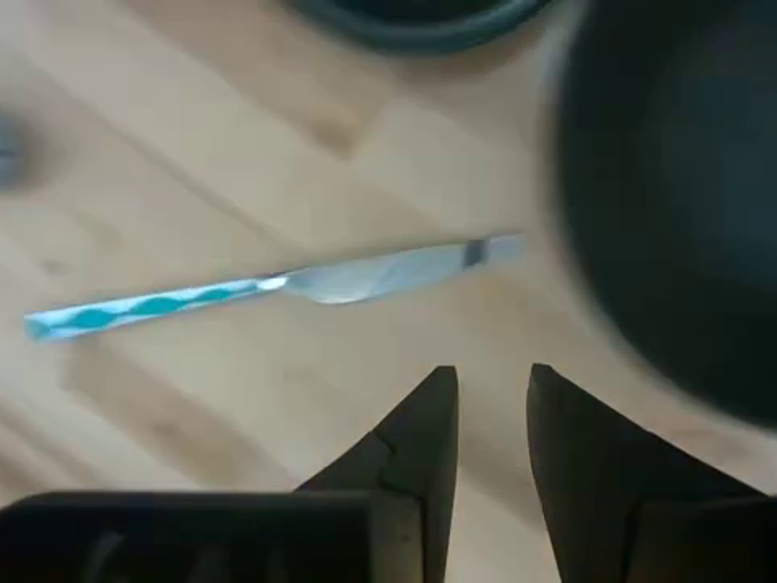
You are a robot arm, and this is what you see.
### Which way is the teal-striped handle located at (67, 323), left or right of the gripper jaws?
Left

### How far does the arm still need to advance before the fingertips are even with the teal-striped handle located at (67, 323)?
12.5cm

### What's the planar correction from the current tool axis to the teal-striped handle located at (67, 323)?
Left: 18.4cm and down: 4.1cm

